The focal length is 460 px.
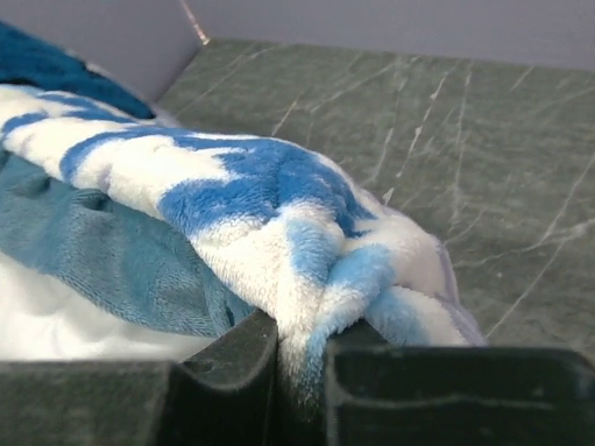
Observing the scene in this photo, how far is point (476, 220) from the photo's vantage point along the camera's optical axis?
1.800 ft

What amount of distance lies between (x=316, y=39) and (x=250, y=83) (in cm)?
14.3

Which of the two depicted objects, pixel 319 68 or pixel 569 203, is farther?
pixel 319 68

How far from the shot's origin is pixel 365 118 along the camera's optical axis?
0.701 metres

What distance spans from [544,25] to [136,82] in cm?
69.1

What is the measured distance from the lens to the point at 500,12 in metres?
0.619

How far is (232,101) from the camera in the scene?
0.817m

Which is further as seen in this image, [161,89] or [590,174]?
[161,89]

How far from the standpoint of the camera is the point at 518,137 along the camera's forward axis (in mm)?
598

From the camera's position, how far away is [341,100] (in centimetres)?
73.6

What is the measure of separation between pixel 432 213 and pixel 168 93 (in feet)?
1.872

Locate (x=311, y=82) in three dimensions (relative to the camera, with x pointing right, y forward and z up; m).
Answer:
(0.025, 0.784, 0.241)

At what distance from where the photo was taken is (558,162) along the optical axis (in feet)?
1.834

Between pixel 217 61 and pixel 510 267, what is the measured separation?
67.0 cm

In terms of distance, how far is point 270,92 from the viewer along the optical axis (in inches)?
31.45

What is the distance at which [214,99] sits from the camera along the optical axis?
2.735ft

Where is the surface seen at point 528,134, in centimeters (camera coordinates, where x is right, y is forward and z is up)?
(31.1, 59.5, 12.0)

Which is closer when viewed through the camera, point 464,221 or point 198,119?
point 464,221

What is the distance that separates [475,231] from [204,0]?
26.76 inches

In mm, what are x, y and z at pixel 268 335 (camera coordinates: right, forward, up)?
(-6, 91, -22)

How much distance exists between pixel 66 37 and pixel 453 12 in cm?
59.8
